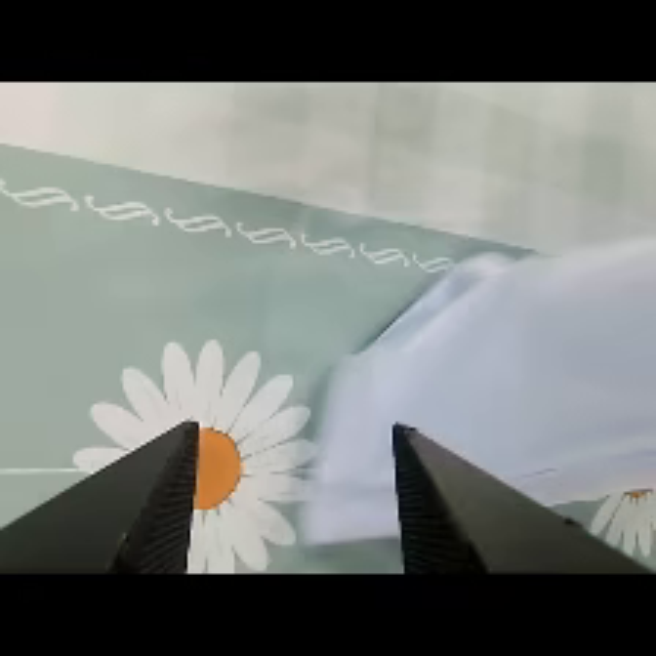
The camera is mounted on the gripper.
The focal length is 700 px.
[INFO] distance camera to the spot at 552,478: 43.7 cm
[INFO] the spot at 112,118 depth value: 30.1 cm
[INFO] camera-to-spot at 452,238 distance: 39.2 cm
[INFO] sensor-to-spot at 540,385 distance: 42.9 cm
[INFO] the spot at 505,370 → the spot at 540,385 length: 3.1 cm
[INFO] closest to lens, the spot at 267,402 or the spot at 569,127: the spot at 267,402
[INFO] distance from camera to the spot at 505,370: 41.5 cm
